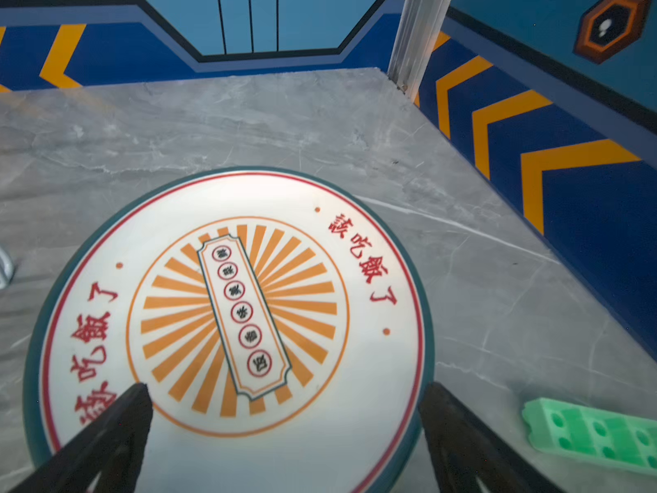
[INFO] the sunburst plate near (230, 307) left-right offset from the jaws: left by 3 centimetres
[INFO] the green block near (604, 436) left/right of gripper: right
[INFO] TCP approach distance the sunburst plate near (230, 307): 5 centimetres
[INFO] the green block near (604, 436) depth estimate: 13 centimetres
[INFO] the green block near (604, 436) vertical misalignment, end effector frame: down by 5 centimetres
